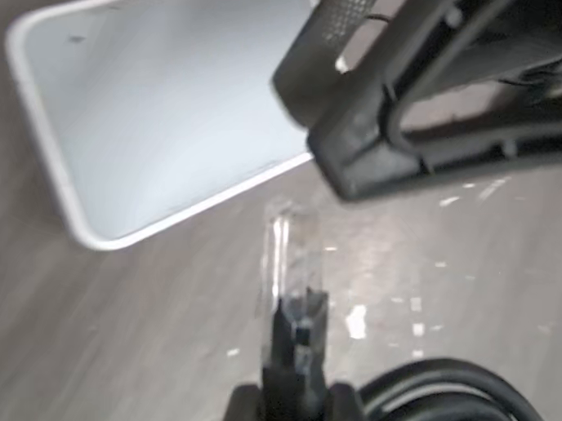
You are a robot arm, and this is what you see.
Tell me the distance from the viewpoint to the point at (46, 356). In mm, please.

Somewhere near 174 mm.

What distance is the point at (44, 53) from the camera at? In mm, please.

Somewhere near 155 mm.

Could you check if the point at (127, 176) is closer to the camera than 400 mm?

yep

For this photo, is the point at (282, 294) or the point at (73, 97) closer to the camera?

It's the point at (282, 294).

